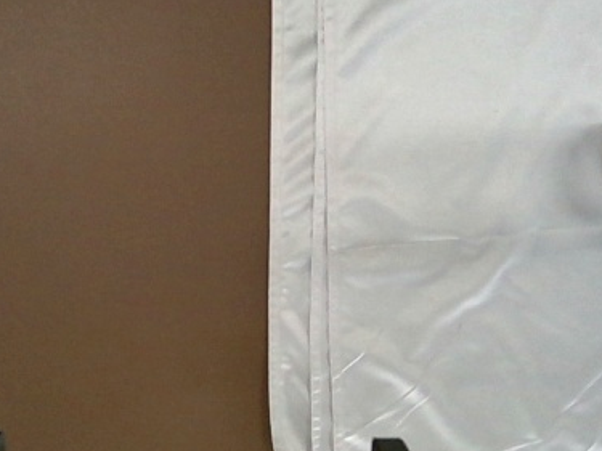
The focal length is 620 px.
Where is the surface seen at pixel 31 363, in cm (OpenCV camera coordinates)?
(-27.2, 13.9, 59.8)

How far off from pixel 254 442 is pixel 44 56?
434 mm

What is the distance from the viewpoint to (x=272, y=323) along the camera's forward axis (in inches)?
24.39

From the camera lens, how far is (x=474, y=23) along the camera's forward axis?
585 mm

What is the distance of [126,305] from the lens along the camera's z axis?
1.963 feet

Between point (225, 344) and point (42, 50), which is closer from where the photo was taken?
point (42, 50)

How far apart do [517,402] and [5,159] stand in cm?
56.7

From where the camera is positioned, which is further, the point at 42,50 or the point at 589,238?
the point at 589,238

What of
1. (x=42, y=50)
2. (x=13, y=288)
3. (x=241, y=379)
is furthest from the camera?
(x=241, y=379)

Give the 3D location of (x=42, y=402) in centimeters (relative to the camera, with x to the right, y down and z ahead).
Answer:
(-26.4, 18.1, 60.8)

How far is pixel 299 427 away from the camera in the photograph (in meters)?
0.65

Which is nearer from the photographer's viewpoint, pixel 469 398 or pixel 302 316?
pixel 302 316

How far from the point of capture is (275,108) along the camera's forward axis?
1.894 ft

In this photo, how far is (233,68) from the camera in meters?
0.57

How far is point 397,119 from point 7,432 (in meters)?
0.50

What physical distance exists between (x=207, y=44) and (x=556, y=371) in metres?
0.48

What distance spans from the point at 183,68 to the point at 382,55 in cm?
18.2

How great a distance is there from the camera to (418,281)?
2.067 feet

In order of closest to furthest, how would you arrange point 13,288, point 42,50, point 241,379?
point 42,50 → point 13,288 → point 241,379

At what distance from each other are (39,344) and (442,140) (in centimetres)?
44.0

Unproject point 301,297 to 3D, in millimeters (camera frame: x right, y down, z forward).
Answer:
(-1, 71, 618)

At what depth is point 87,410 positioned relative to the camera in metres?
0.61

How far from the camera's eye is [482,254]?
2.078 ft
